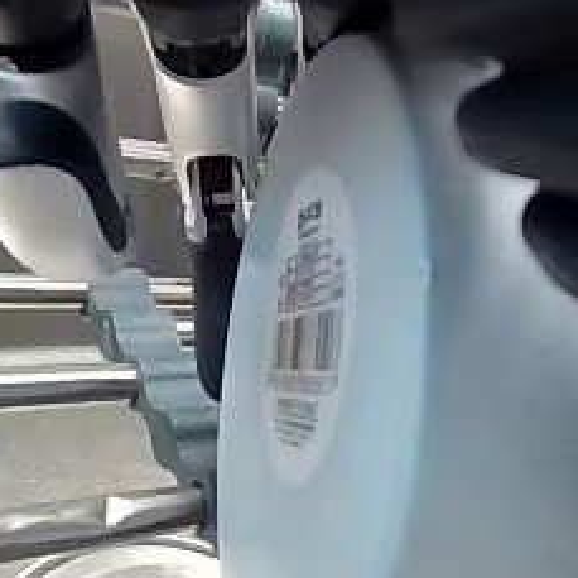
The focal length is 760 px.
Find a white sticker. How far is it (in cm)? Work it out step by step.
Location: (306, 352)
Edge pixels: (297, 483), (323, 169)
Span in pixels = √((323 - 297)² + (483 - 169)²) = 315 px
Actual span ≈ 3.7 cm
Depth = focal length × actual span / span in pixels = 760 × 3.7 / 315 = 8.9 cm
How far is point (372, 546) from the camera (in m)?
0.073
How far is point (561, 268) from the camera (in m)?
0.063
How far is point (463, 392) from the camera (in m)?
0.070
